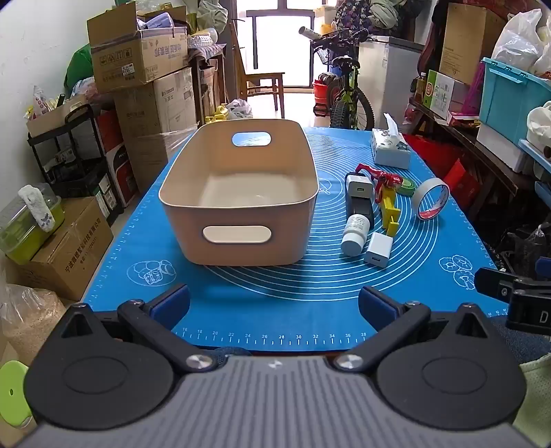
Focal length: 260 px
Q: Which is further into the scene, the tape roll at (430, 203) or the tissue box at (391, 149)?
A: the tissue box
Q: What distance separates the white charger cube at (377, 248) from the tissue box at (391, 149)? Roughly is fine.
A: 32 centimetres
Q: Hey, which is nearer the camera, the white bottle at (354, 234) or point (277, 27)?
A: the white bottle at (354, 234)
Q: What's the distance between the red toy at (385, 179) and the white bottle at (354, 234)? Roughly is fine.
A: 14 centimetres
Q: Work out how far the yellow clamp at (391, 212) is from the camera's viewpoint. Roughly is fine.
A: 40 centimetres
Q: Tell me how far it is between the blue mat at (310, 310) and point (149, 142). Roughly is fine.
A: 111 centimetres
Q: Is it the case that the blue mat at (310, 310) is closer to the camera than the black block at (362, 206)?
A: yes
